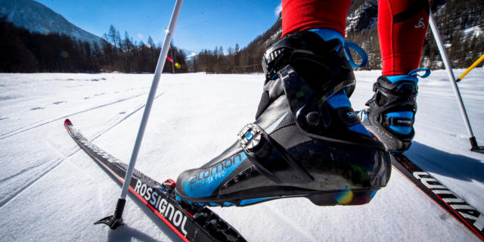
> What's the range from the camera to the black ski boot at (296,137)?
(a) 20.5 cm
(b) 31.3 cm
(b) 31.3 cm
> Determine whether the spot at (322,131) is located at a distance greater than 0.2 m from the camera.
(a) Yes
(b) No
(a) Yes
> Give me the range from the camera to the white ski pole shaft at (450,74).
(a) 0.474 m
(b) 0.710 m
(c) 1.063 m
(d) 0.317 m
(b) 0.710 m
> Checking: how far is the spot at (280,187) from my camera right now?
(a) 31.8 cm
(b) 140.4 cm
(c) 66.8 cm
(a) 31.8 cm
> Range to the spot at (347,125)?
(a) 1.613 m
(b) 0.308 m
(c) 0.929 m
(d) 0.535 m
(b) 0.308 m
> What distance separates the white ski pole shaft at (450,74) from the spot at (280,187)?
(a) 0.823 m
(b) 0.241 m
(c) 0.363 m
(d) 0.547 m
(a) 0.823 m
